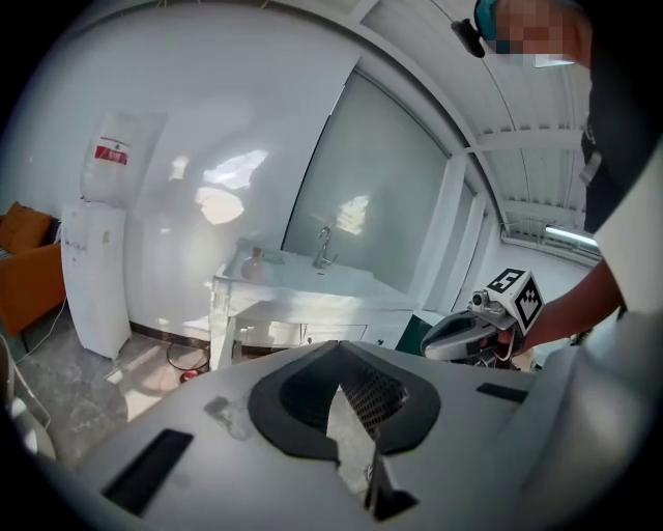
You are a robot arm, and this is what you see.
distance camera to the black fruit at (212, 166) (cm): not in this picture
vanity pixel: (301, 296)
